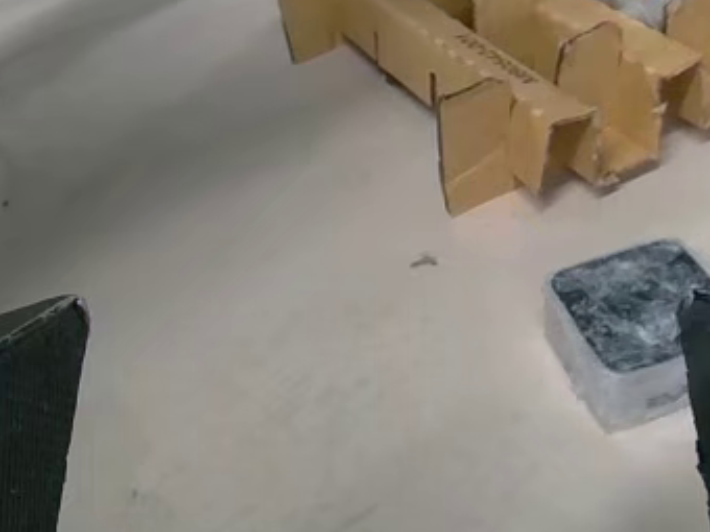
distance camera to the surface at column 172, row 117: 36.3cm
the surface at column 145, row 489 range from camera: 22.6cm
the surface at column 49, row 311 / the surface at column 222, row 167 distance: 24.7cm
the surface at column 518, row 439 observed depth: 22.1cm
